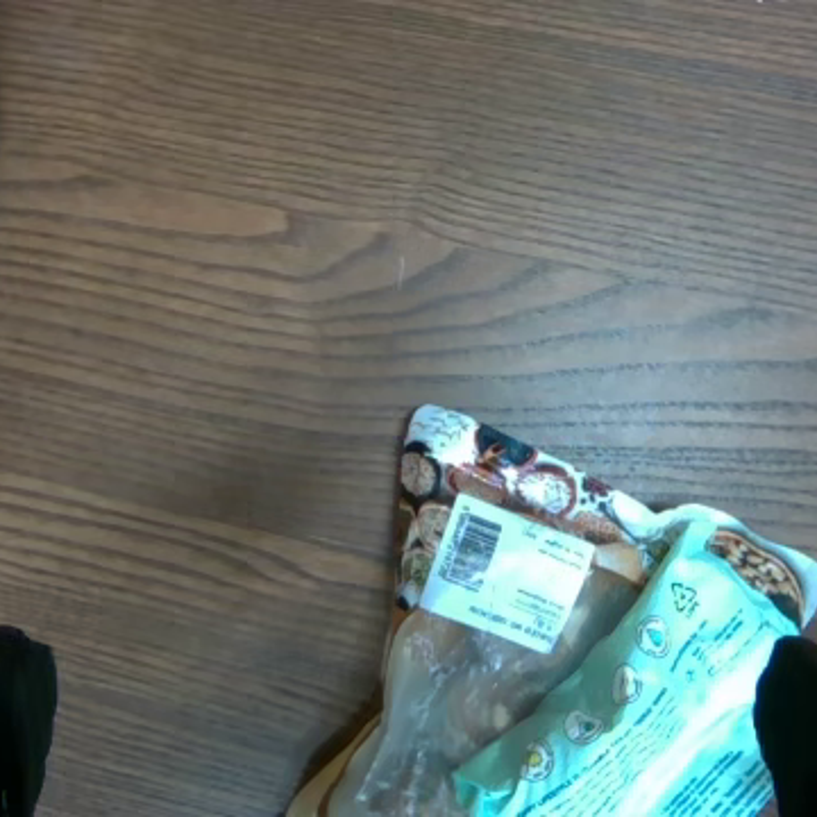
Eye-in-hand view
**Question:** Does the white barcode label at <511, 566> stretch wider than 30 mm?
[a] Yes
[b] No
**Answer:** a

